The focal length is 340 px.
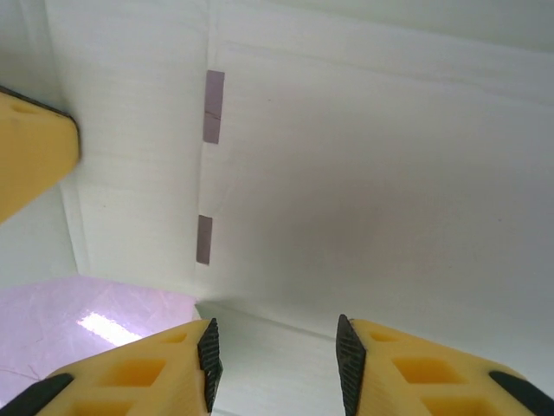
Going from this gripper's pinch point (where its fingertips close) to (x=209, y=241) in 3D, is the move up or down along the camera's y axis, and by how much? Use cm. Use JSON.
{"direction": "up", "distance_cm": 2.4}

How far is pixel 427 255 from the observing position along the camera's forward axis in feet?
0.339

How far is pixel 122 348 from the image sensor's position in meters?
0.072

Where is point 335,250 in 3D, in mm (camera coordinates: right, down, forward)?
(20, 13, 107)

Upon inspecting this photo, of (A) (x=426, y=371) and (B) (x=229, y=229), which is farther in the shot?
(B) (x=229, y=229)

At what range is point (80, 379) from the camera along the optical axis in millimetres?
62

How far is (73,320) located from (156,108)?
0.097 meters

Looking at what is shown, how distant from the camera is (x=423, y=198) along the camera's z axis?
0.318 ft

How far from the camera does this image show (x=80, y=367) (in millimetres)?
65

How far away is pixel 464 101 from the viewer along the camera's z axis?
0.282 feet

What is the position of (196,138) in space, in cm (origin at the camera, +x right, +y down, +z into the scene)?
(-2.2, -2.1, 10.0)

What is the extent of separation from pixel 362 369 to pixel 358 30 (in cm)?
7.8

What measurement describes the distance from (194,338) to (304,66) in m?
0.072

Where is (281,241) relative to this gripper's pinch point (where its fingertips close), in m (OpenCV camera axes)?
(0.001, -0.025, 0.016)

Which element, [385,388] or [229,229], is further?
[229,229]

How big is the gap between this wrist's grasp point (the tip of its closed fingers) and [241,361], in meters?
0.046

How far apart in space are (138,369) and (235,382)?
70mm

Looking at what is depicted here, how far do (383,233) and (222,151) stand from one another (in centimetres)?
5.4

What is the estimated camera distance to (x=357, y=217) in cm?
10.2

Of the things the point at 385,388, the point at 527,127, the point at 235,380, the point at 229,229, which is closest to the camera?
the point at 385,388

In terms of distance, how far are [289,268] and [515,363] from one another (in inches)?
3.32

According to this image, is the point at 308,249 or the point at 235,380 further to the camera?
the point at 235,380

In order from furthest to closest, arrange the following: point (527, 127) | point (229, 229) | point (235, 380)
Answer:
point (235, 380) → point (229, 229) → point (527, 127)

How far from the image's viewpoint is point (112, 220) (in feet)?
0.373

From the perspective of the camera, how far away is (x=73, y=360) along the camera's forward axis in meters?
0.138

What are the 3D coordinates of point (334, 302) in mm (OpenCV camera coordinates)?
(21, 32, 116)

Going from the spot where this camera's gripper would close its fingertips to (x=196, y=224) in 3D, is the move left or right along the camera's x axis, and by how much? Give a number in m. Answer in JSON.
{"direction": "left", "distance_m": 0.026}
